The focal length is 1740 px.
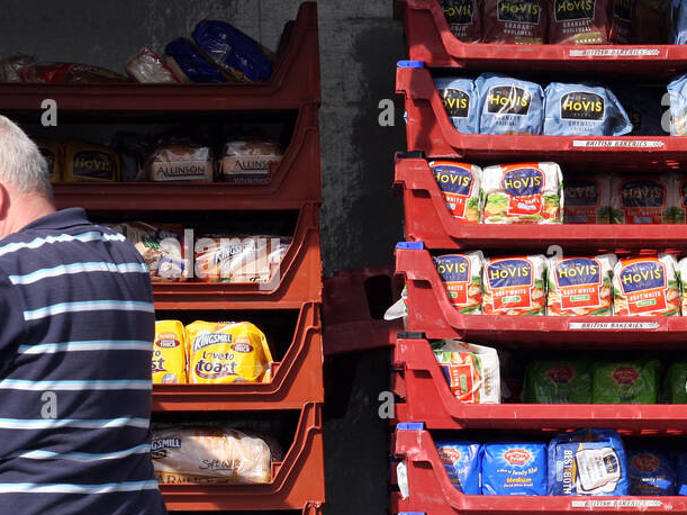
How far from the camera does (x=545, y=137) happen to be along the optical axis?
4268 millimetres

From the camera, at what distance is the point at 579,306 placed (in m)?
4.26

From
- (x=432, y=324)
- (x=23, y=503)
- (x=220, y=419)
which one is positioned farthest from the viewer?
(x=220, y=419)

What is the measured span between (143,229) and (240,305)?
36cm

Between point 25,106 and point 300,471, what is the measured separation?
1150 mm

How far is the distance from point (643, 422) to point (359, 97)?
60.2 inches

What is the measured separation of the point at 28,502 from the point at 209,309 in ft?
4.63

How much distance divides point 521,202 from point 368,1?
1.23 meters

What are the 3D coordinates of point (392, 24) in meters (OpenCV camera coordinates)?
(0.15, -0.70, 5.28)

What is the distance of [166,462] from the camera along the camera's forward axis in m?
4.36

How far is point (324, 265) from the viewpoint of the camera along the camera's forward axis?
207 inches

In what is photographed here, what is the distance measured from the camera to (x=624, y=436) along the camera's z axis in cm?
452

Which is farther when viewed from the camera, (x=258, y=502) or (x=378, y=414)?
(x=378, y=414)

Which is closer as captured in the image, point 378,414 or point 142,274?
point 142,274

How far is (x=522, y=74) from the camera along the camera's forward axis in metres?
4.52

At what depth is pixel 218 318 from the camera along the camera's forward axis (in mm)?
4661

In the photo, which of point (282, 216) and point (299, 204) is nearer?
point (299, 204)

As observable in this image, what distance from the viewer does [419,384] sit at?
4180 millimetres

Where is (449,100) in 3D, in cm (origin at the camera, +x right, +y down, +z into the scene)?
(26, -38, 431)

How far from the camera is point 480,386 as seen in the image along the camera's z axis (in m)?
4.25

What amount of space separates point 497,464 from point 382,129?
55.1 inches

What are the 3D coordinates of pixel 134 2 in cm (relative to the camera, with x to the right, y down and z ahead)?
(-63, -77, 522)

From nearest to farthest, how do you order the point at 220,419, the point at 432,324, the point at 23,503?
the point at 23,503
the point at 432,324
the point at 220,419
